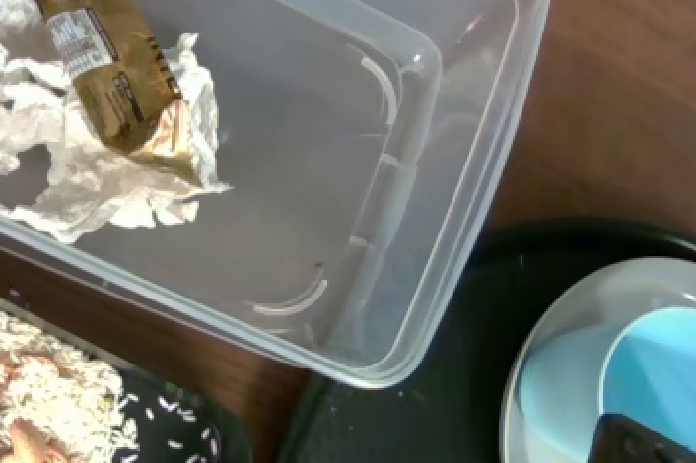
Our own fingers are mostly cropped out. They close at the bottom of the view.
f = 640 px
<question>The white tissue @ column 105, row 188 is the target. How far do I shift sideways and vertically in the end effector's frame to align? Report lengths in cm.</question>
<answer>left: 7.3 centimetres / down: 3.0 centimetres</answer>
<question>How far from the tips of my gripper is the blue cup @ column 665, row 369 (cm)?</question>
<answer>about 25.9 centimetres</answer>
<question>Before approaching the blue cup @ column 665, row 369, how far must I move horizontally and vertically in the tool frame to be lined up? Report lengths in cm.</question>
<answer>right: 17.2 centimetres / down: 11.2 centimetres</answer>
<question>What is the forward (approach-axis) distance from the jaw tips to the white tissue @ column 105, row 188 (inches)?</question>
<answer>about 6.8 inches</answer>
